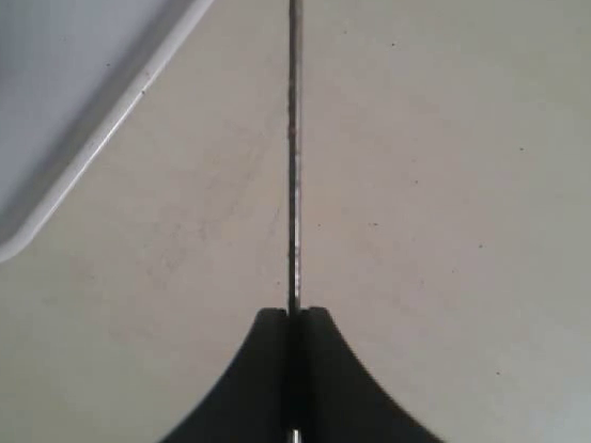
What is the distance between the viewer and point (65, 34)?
233mm

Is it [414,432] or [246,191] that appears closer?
[414,432]

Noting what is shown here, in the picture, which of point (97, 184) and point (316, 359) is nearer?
point (316, 359)

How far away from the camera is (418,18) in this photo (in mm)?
245

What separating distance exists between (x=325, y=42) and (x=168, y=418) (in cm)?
18.5

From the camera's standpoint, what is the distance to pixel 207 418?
7.6cm

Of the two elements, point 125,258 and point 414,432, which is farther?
point 125,258

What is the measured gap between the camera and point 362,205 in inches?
9.62

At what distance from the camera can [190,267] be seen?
23.9cm

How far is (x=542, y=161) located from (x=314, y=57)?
118mm

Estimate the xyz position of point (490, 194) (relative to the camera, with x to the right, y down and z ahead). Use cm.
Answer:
(9.1, -1.3, 24.9)

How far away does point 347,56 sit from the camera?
0.796ft

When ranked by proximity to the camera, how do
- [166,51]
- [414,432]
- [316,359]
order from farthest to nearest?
[166,51] > [316,359] > [414,432]

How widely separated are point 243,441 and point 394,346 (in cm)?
18.7

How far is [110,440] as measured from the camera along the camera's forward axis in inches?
9.32

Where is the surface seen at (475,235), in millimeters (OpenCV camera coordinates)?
(84, 6, 249)

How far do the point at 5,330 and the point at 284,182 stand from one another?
138 millimetres

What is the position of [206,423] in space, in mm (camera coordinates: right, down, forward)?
(-12, 28, 75)

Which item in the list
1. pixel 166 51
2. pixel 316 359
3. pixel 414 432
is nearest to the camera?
pixel 414 432

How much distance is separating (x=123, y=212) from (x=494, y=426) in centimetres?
19.6

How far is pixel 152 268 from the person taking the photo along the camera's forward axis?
0.779 ft

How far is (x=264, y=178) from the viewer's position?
0.790 ft

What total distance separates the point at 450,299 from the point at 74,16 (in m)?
0.214
